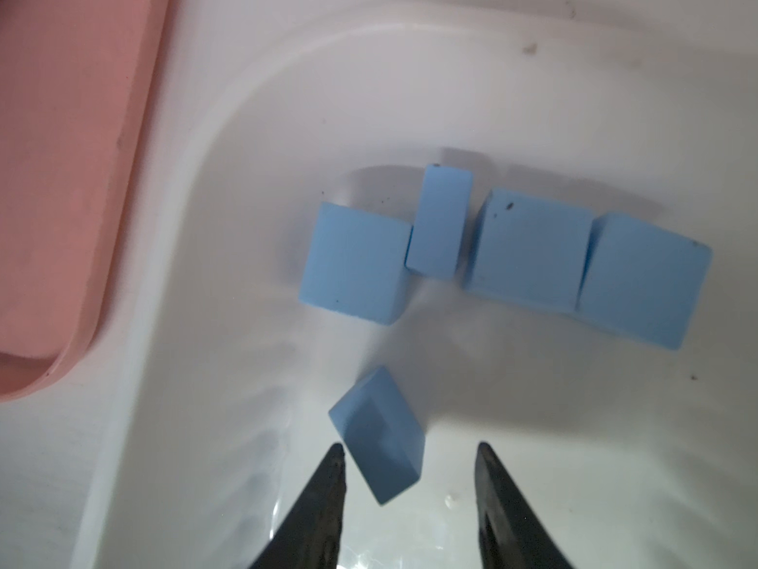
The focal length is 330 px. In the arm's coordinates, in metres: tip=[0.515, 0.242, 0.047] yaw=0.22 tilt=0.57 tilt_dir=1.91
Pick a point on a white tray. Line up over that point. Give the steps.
White tray: at (700, 456)
Going straight down, the gripper lands at: (412, 460)
Gap right in the image: about 0.098 m
Gap up in the image: about -0.006 m
Image right, in the arm's axes = (cos(yaw), sin(yaw)) = (cos(0.22), sin(0.22)) = (0.976, 0.218)
Image up, in the arm's axes = (-sin(yaw), cos(yaw)) = (-0.218, 0.976)
Move = gap right * image right + gap up * image up = 0.098 * (0.976, 0.218) + (-0.006) * (-0.218, 0.976) = (0.097, 0.016) m
Target = tip + move = (0.515, 0.242) + (0.097, 0.016) = (0.612, 0.258) m
Distance to move = sqrt(0.097^2 + 0.016^2) = 0.098 m
Lined up before moving (within 0.02 m)? 0.098 >= 0.02, so no
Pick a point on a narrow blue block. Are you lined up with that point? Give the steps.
Narrow blue block: at (378, 427)
Going straight down, the gripper lands at: (412, 460)
Gap right in the image: about -0.009 m
Gap up in the image: about 0.009 m
Image right, in the arm's axes = (cos(yaw), sin(yaw)) = (cos(0.22), sin(0.22)) = (0.976, 0.218)
Image up, in the arm's axes = (-sin(yaw), cos(yaw)) = (-0.218, 0.976)
Move = gap right * image right + gap up * image up = -0.009 * (0.976, 0.218) + 0.009 * (-0.218, 0.976) = (-0.011, 0.007) m
Target = tip + move = (0.515, 0.242) + (-0.011, 0.007) = (0.504, 0.249) m
Distance to move = sqrt((-0.011)^2 + 0.007^2) = 0.013 m
Lined up (within 0.02 m)? 0.013 < 0.02, so yes
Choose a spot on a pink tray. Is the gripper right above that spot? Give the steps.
Pink tray: at (50, 49)
Going straight down, the gripper lands at: (412, 460)
Gap right in the image: about -0.161 m
Gap up in the image: about 0.143 m
Image right, in the arm's axes = (cos(yaw), sin(yaw)) = (cos(0.22), sin(0.22)) = (0.976, 0.218)
Image up, in the arm's axes = (-sin(yaw), cos(yaw)) = (-0.218, 0.976)
Move = gap right * image right + gap up * image up = -0.161 * (0.976, 0.218) + 0.143 * (-0.218, 0.976) = (-0.188, 0.104) m
Target = tip + move = (0.515, 0.242) + (-0.188, 0.104) = (0.327, 0.346) m
Distance to move = sqrt((-0.188)^2 + 0.104^2) = 0.215 m
Lined up (within 0.02 m)? 0.215 >= 0.02, so no
